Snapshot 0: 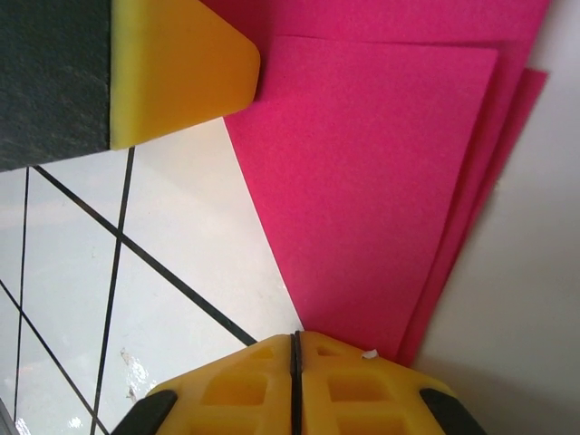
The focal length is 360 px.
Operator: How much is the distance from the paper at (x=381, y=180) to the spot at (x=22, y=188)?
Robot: Roughly 218mm in a straight line.
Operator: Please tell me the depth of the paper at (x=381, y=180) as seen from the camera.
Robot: I'd say 77mm.
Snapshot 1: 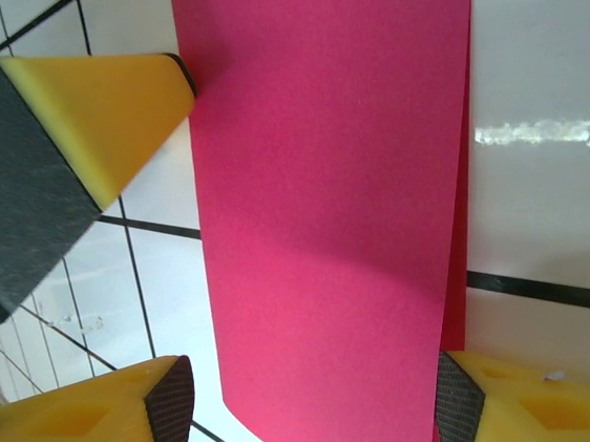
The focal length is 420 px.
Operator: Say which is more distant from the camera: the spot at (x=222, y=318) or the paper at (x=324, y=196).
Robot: The spot at (x=222, y=318) is the more distant one.
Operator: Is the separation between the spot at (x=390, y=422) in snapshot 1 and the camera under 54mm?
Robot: No.
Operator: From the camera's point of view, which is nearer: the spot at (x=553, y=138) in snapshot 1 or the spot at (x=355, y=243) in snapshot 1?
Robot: The spot at (x=553, y=138) in snapshot 1 is nearer the lens.
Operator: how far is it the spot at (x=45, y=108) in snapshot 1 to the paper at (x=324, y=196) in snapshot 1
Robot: ~67mm
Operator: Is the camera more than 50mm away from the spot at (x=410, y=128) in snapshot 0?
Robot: Yes.
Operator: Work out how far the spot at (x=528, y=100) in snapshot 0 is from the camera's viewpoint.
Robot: Looks like 60mm.
